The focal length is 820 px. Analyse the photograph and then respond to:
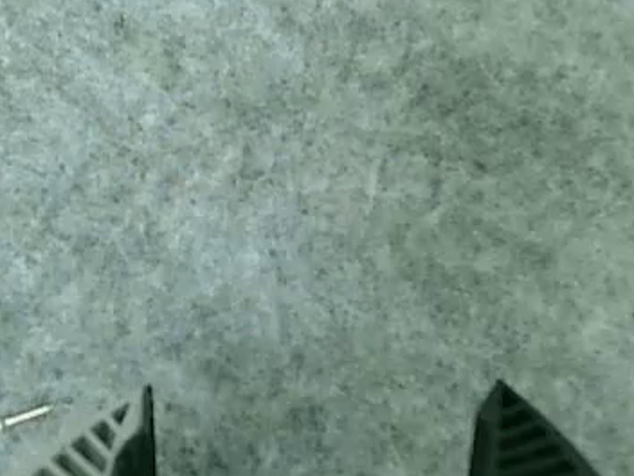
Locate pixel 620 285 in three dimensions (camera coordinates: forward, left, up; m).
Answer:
(0.148, -0.052, -0.008)

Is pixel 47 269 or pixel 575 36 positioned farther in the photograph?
pixel 575 36

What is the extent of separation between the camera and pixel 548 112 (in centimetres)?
14.6

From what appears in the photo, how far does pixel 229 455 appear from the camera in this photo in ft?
0.421

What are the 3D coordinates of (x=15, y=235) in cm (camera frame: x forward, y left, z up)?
(12.1, 4.6, 0.0)

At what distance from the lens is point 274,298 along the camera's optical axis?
0.431ft

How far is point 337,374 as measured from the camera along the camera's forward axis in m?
0.134

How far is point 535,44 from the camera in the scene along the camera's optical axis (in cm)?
14.6

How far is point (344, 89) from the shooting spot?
13.7 centimetres

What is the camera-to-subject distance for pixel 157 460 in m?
0.126

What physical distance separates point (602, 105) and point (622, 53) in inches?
0.40

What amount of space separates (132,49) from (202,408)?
0.058 metres

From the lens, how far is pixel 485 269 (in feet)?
0.464

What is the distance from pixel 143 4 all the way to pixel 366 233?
0.051m

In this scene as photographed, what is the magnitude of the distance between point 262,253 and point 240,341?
0.048ft

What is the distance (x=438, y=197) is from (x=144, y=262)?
5.0 cm

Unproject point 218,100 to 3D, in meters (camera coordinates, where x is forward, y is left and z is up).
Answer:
(0.131, 0.016, 0.022)

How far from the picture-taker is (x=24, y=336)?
12.1 centimetres
